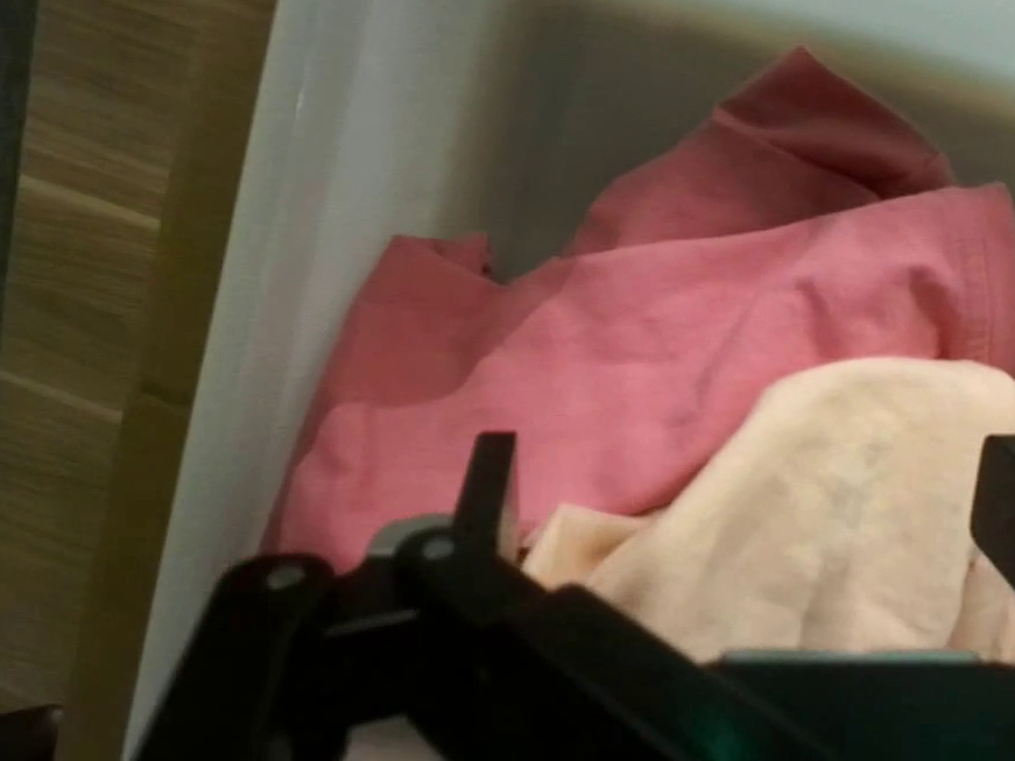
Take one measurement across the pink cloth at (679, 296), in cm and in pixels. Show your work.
Real size ~ 20.3 cm
Edges: (307, 435), (970, 189)
Size in the image = sqrt((970 - 307)**2 + (435 - 189)**2) = 707 px
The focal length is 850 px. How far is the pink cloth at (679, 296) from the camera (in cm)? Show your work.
Depth = focal length * real size / size in the image = 850 * 20.3 / 707 = 24.4 cm
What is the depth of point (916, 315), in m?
0.231
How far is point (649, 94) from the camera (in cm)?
29.3
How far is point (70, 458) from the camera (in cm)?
70.6
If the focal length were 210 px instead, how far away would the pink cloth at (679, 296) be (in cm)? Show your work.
Depth = focal length * real size / size in the image = 210 * 20.3 / 707 = 6.0 cm
